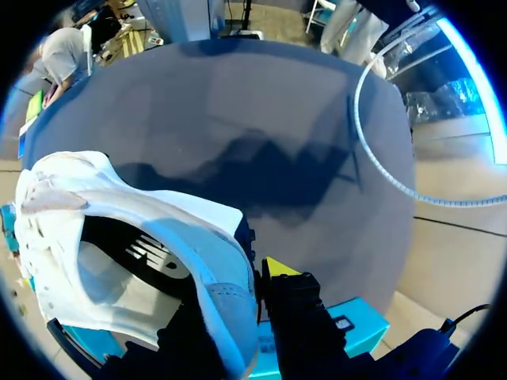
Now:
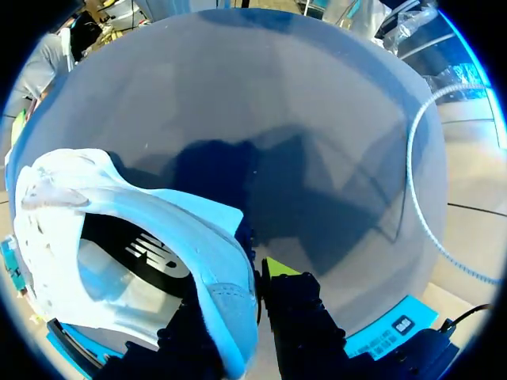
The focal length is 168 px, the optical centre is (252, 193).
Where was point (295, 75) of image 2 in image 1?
[217, 90]
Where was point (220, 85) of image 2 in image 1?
[171, 100]
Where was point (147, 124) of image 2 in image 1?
[133, 121]
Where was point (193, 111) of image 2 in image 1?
[155, 115]
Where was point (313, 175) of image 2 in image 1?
[215, 152]
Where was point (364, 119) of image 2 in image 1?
[271, 115]
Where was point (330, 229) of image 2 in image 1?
[227, 192]
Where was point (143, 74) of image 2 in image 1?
[135, 91]
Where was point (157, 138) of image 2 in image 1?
[136, 128]
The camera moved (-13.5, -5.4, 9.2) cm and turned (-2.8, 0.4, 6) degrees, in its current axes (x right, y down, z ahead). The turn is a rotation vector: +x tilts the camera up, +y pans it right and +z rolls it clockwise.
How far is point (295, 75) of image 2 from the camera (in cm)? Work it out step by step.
In image 1: (217, 90)
Lens distortion: too large to triangulate
Depth ≈ 15.8 cm
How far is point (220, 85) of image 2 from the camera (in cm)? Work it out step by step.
In image 1: (171, 100)
Lens distortion: too large to triangulate
Depth ≈ 14.9 cm
